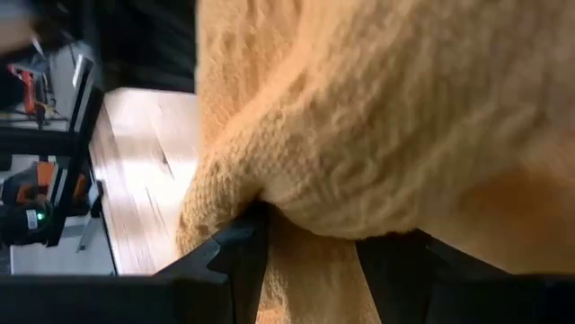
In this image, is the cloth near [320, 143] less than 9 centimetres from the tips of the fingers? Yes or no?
yes

